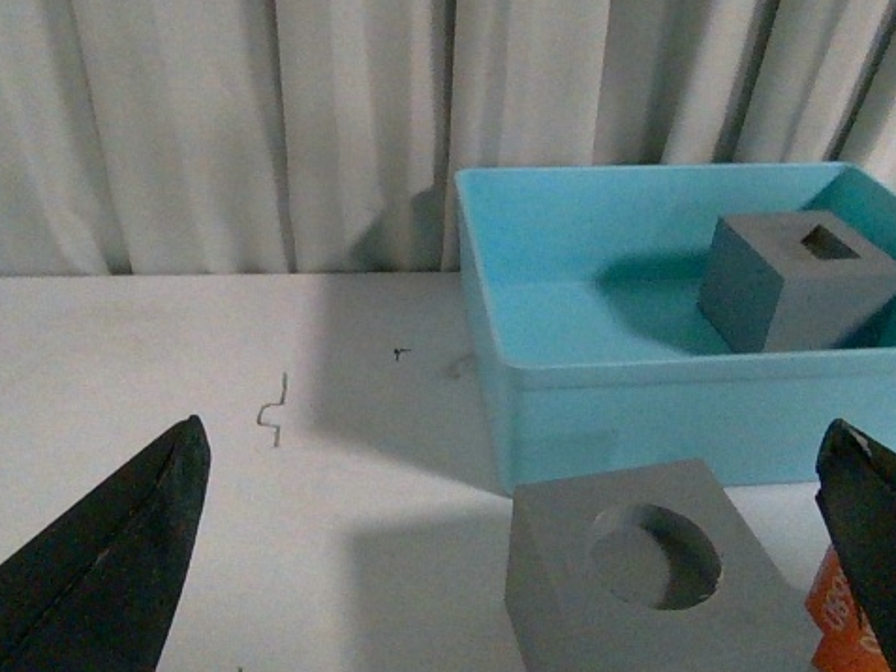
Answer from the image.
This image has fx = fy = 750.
In the gripper's frame, the round-recess cube at pixel column 656, row 586 sits relative to its pointing line, up or down, at 188 mm down.
Moving straight along its axis, the tool tip reaches the level of the round-recess cube at pixel column 656, row 586 after 117 mm.
The off-center distance of the round-recess cube at pixel column 656, row 586 from the gripper centerline is 82 mm to the right.
